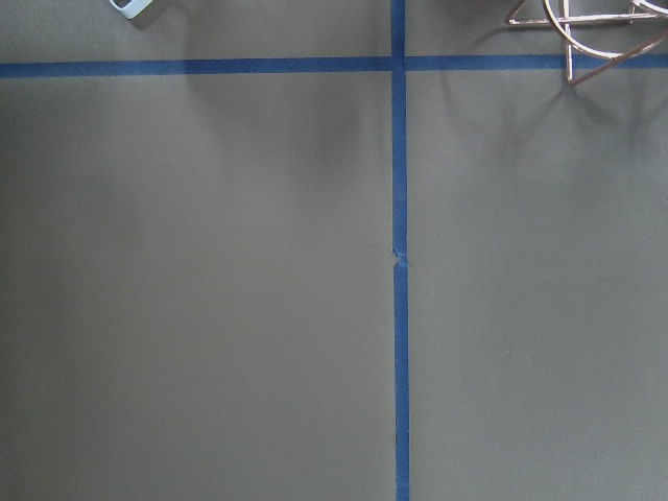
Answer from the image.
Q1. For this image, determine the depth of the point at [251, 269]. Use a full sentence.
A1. From the viewpoint of this photo, the point at [251, 269] is 34.5 cm away.

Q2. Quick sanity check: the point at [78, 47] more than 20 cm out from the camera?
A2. yes

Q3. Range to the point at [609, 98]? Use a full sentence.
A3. The point at [609, 98] appears at a camera distance of 33.9 cm.

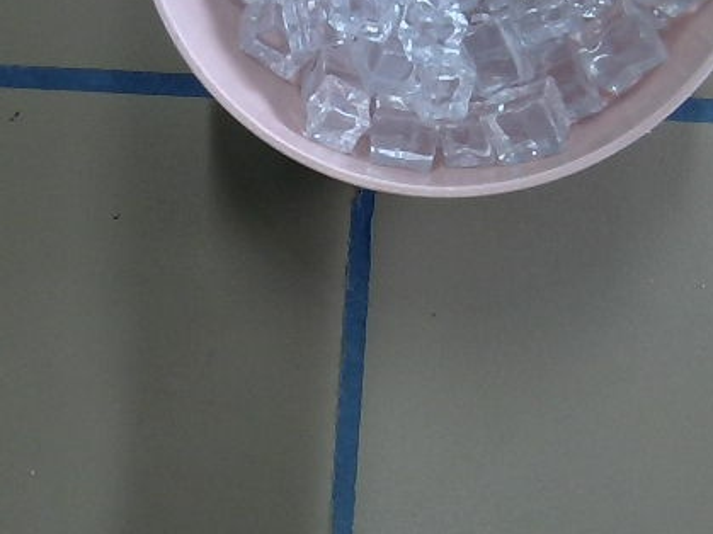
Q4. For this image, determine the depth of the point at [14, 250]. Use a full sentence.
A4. From the viewpoint of this photo, the point at [14, 250] is 36.1 cm away.

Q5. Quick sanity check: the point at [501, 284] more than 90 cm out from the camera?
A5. no

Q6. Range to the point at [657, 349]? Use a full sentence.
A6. The point at [657, 349] appears at a camera distance of 33.7 cm.

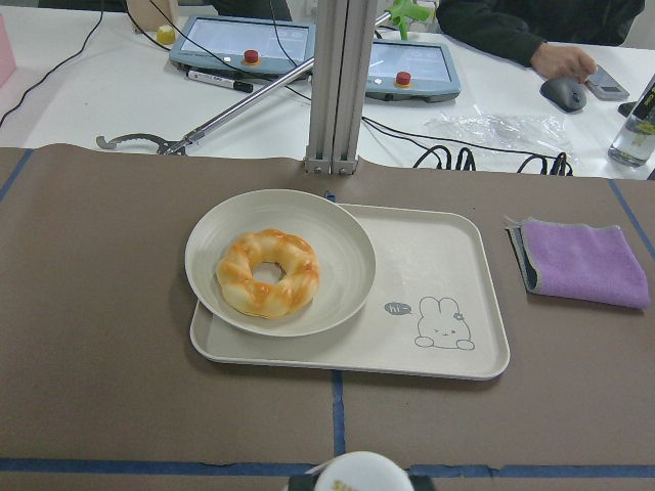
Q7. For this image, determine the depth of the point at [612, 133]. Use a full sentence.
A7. From the viewpoint of this photo, the point at [612, 133] is 96.0 cm away.

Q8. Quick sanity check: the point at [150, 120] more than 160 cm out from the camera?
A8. no

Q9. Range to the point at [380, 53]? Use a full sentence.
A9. The point at [380, 53] appears at a camera distance of 105.0 cm.

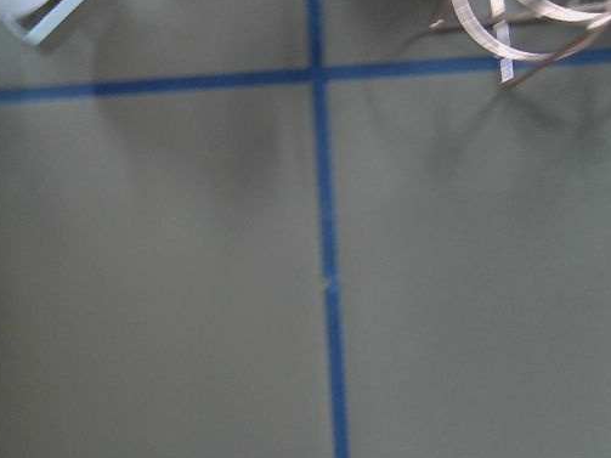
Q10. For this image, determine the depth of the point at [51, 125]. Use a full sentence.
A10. From the viewpoint of this photo, the point at [51, 125] is 36.8 cm away.

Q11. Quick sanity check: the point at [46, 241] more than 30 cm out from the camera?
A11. yes

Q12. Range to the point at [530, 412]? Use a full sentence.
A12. The point at [530, 412] appears at a camera distance of 36.9 cm.

